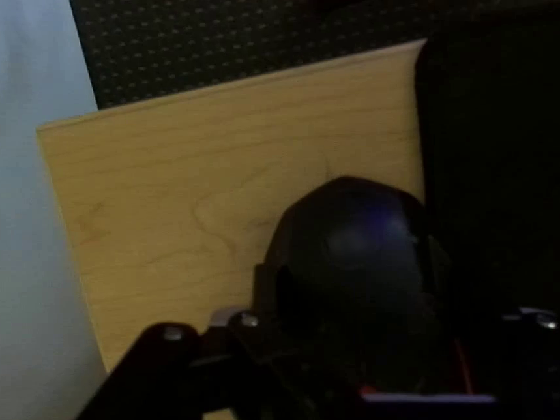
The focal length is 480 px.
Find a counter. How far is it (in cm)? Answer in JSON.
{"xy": [158, 189], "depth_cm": 17.8}
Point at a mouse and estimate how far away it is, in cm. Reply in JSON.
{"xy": [353, 254], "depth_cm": 14.5}
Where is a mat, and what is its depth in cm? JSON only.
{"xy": [550, 164], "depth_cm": 15.7}
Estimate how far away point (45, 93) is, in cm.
71.8
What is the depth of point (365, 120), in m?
0.162
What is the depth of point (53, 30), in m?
0.747
